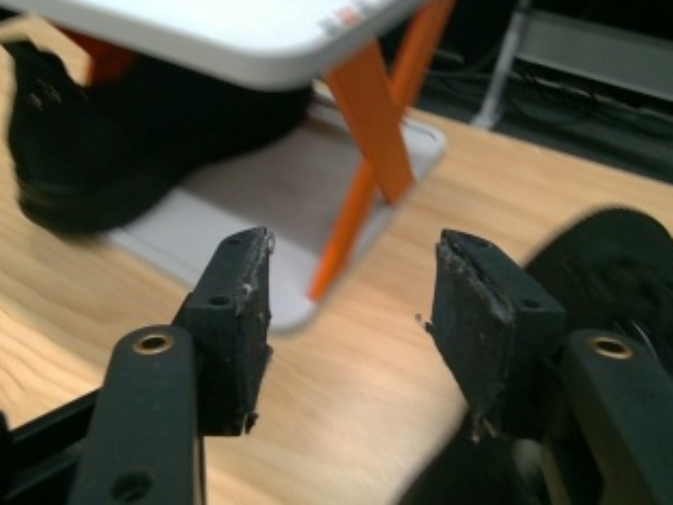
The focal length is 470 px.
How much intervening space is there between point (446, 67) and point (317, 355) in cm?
182.6

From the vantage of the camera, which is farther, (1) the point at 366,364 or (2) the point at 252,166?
(2) the point at 252,166

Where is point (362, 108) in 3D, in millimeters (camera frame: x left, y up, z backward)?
(-13, 72, -234)

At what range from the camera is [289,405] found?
252 millimetres

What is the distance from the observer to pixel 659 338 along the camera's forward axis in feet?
0.653

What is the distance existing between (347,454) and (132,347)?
0.194m

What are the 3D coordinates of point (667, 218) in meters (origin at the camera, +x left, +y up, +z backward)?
(-0.262, 0.027, -0.381)

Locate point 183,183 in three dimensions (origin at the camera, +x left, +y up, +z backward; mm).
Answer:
(121, 54, -365)

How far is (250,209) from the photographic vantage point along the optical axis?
347 mm

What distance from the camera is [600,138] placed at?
1.673 meters

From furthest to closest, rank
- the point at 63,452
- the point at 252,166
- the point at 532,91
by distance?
the point at 532,91 > the point at 252,166 > the point at 63,452

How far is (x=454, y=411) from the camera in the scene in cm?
25.6

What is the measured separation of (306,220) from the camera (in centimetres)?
34.0

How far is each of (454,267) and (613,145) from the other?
1.847 m

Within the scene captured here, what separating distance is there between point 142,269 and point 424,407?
0.661 ft

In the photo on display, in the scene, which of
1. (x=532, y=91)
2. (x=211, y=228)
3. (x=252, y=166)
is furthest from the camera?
(x=532, y=91)

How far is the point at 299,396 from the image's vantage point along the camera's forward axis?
0.256m

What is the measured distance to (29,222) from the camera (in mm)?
339

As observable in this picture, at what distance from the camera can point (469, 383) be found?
9.0 centimetres

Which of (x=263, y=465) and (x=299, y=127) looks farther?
(x=299, y=127)

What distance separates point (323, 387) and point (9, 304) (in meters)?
0.208

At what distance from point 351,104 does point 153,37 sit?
0.301ft

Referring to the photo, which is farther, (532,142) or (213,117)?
(532,142)
